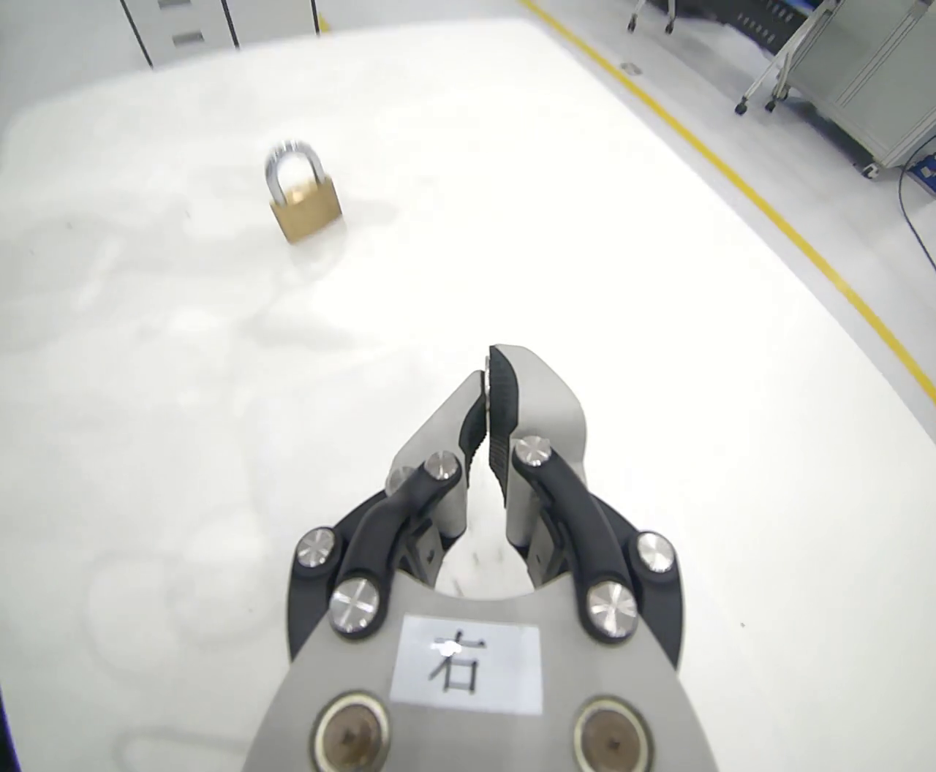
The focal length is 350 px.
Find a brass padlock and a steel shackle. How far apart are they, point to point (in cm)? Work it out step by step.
Brass padlock: pixel (307, 207), depth ≈ 23.7 cm
Steel shackle: pixel (290, 148), depth ≈ 20.7 cm
Gap in the image plane ≈ 2.4 cm
Depth gap = 23.7 - 20.7 = 3.0 cm
Distance = √(gap in the image plane² + depth gap²) = √(2.4² + 3.0²) = 3.8 cm
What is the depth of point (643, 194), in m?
0.317
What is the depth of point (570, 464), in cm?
8.6
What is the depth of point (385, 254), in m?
0.255
